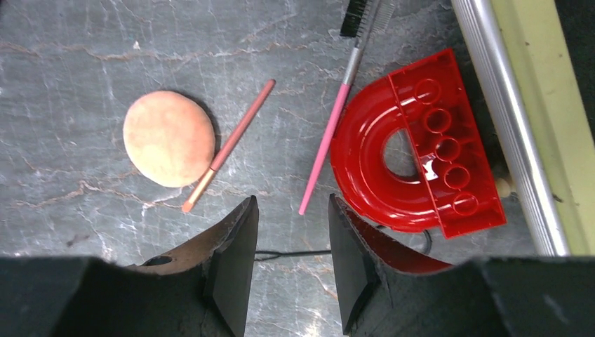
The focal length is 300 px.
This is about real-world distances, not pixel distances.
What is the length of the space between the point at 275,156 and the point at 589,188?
0.475 ft

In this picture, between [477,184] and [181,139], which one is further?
[181,139]

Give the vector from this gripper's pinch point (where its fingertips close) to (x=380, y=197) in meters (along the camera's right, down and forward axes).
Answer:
(0.051, 0.000, 0.028)

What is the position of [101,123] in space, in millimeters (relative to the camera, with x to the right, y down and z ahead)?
(-129, -31, 200)

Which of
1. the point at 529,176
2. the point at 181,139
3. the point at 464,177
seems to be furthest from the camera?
the point at 181,139

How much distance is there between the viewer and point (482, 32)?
97 millimetres

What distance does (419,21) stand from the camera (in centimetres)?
16.5

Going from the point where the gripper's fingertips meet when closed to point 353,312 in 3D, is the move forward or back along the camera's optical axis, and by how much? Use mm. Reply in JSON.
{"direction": "back", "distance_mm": 73}

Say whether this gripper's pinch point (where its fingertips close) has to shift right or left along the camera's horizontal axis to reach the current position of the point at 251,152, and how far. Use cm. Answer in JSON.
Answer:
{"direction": "left", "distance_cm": 2.7}

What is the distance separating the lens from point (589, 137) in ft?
0.310

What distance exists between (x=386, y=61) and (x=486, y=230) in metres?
0.123

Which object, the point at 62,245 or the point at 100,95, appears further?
the point at 62,245

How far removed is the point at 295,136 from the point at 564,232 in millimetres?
133

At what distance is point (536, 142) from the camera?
0.326 feet

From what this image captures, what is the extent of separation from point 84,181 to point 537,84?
256mm

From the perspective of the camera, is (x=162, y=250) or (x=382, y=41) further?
(x=162, y=250)

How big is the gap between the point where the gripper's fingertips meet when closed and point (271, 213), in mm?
57

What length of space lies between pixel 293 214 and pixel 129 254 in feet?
0.421

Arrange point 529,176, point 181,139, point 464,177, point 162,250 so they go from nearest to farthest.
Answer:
point 529,176 → point 464,177 → point 181,139 → point 162,250

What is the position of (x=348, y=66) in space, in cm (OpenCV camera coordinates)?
(3.0, -5.9, 17.3)

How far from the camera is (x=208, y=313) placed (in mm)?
62

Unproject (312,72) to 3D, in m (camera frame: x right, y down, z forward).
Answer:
(0.010, -0.057, 0.177)

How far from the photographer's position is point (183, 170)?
0.189m

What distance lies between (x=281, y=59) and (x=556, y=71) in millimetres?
128

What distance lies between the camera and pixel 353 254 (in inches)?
3.10

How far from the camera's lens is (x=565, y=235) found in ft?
0.356

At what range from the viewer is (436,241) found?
0.640 feet
